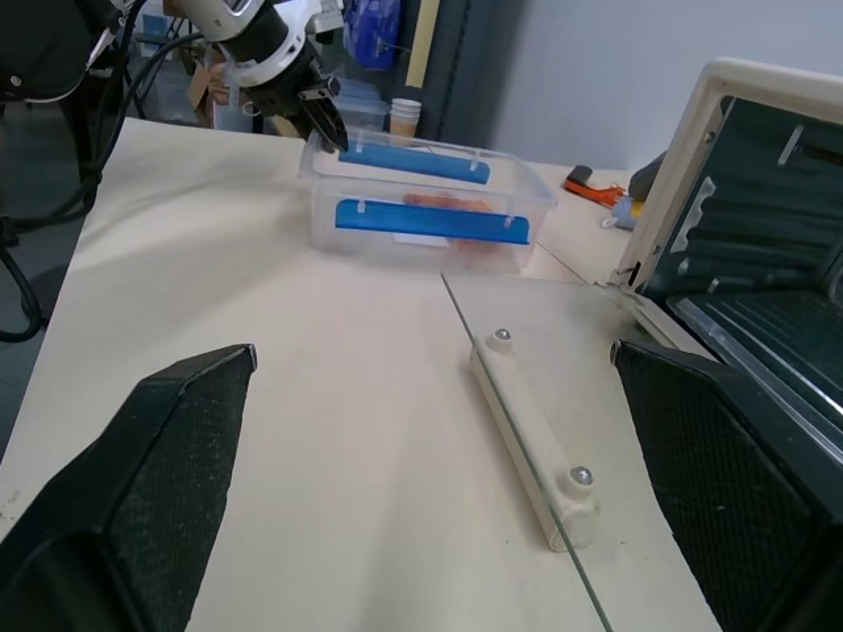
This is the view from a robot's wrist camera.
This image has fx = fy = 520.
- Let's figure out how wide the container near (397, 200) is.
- 18.2 cm.
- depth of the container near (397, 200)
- 38.4 cm.
